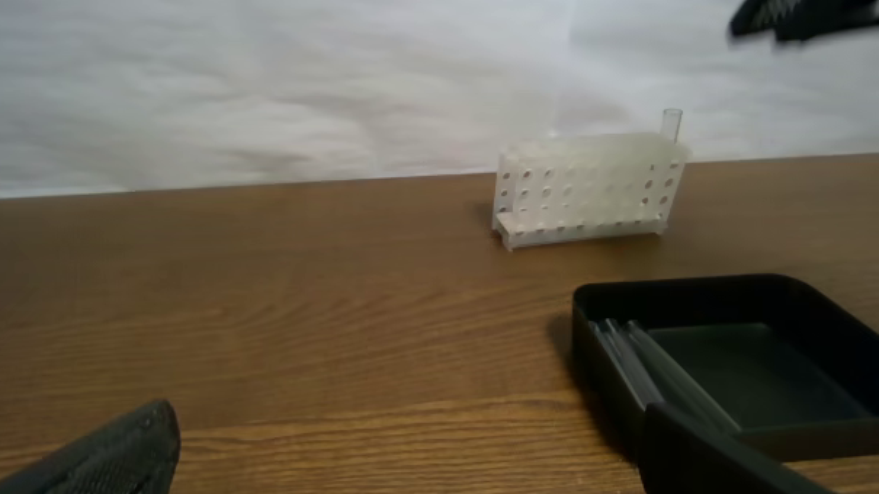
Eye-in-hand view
Compared with the jaws, is the tray located at x=763, y=291 on the left or the right? -> In this image, the tray located at x=763, y=291 sits on the gripper's right.
Forward distance along the approach axis, fingertips to the tray located at x=763, y=291? Round it. -> Only counting the approach direction, the tray located at x=763, y=291 is forward of the fingertip plane by 26 cm.
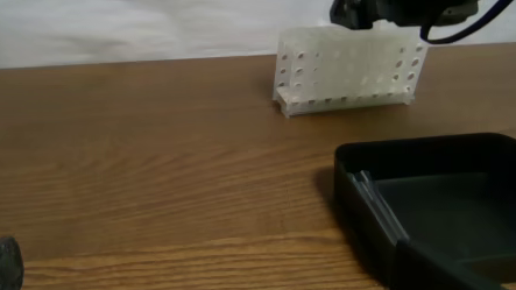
Compared with the jaws, is the tray located at x=350, y=163 on the left or the right? -> In this image, the tray located at x=350, y=163 sits on the gripper's right.
Forward distance along the approach axis, fingertips to the tray located at x=350, y=163? Round it. -> Only counting the approach direction, the tray located at x=350, y=163 is forward of the fingertip plane by 24 cm.
